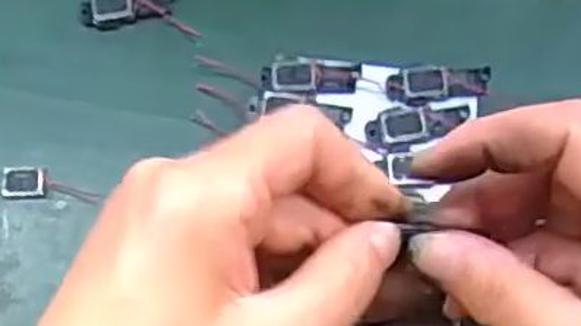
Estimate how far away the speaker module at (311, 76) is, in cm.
32.3
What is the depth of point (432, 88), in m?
0.319
